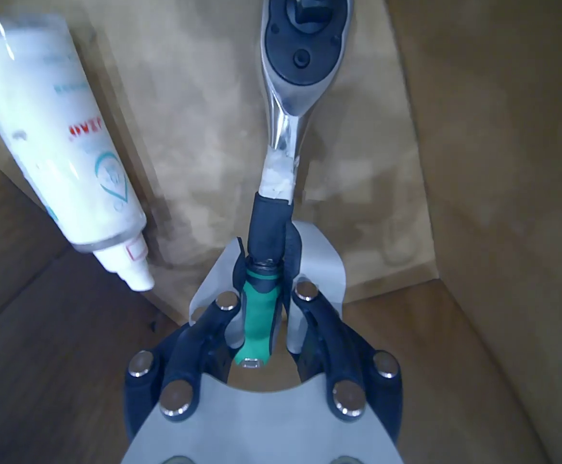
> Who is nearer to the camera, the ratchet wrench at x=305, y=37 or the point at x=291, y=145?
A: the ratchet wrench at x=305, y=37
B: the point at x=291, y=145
A
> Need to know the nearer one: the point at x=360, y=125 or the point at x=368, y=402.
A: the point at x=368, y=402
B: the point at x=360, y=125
A
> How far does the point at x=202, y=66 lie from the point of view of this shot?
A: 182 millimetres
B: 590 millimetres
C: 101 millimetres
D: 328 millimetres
C
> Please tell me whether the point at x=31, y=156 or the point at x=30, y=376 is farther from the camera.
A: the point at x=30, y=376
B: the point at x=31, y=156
A
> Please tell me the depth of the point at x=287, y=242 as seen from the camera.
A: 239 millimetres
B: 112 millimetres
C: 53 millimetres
B
